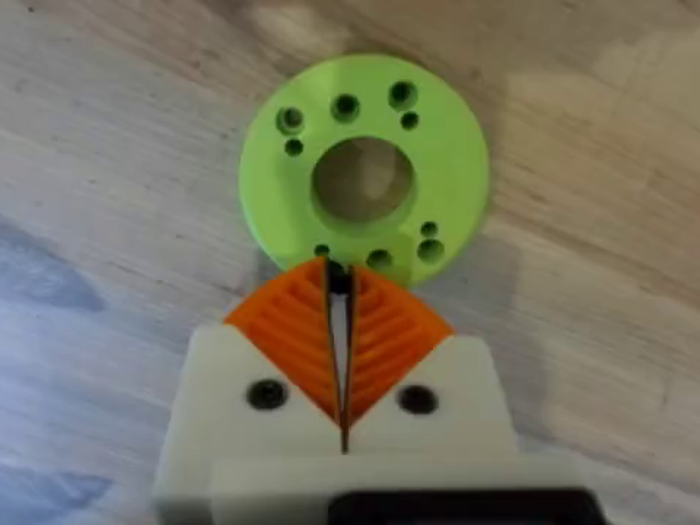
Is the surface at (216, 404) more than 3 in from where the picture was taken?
yes

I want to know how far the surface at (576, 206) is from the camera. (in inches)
The estimated depth of the surface at (576, 206) from the camera is 8.4 in.

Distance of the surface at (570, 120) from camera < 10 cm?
no

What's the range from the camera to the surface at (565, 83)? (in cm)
The estimated depth of the surface at (565, 83) from the camera is 19.4 cm.

